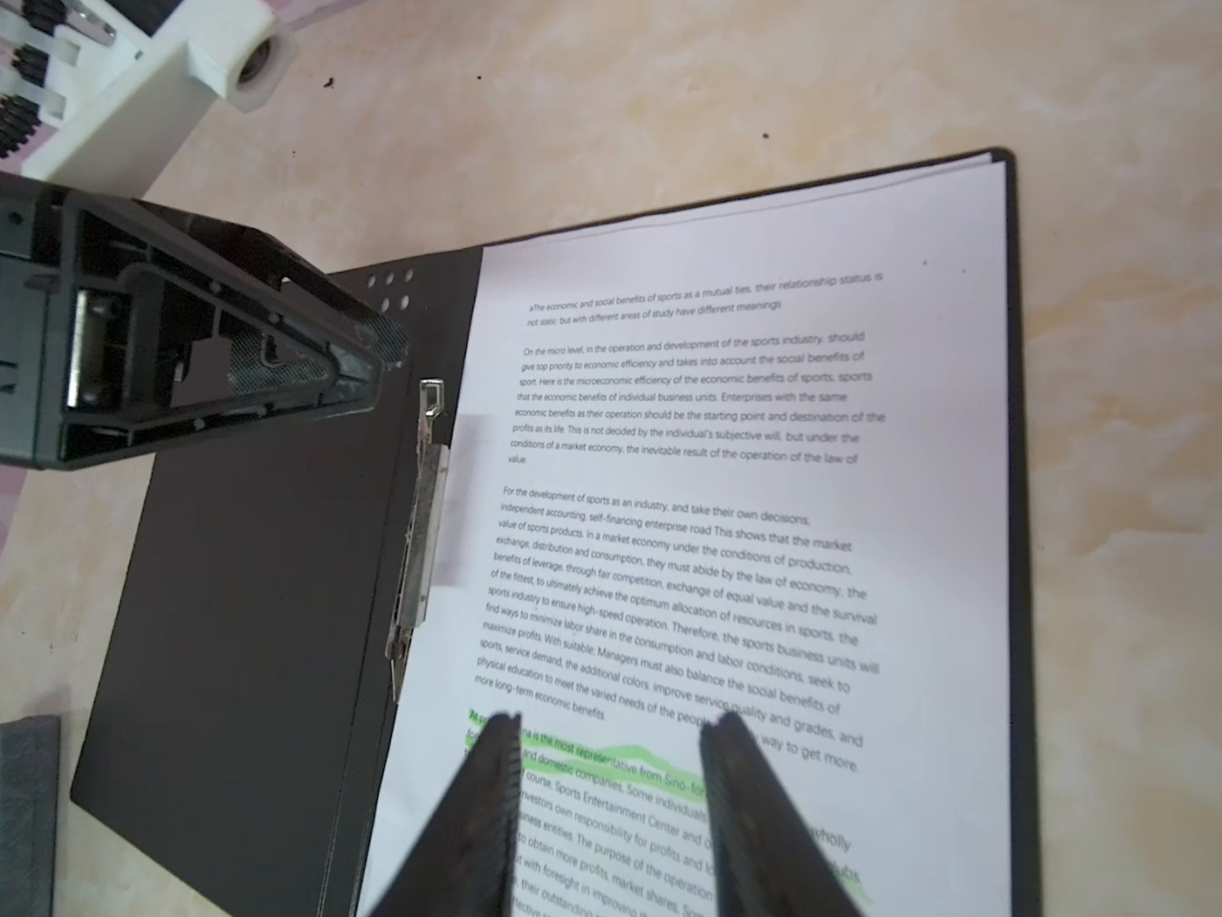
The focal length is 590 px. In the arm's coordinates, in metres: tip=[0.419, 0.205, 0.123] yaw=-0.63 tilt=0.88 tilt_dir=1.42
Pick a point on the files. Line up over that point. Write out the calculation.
Files: at (727, 475)
Going straight down, the gripper lands at: (772, 670)
Offset right in the picture ≈ -0.011 m
Offset up in the picture ≈ 0.060 m
Picture right, in the arm's axes = (cos(yaw), sin(yaw)) = (cos(-0.63), sin(-0.63)) = (0.808, -0.589)
Picture up, in the arm's axes = (-sin(yaw), cos(yaw)) = (0.589, 0.808)
Move = offset right * picture right + offset up * picture up = -0.011 * (0.808, -0.589) + 0.060 * (0.589, 0.808) = (0.026, 0.055) m
New position = tip + move = (0.419, 0.205) + (0.026, 0.055) = (0.445, 0.260) m
Distance to move = sqrt(0.026^2 + 0.055^2) = 0.061 m
Already lined up (within 0.02 m)? 0.061 >= 0.02, so no
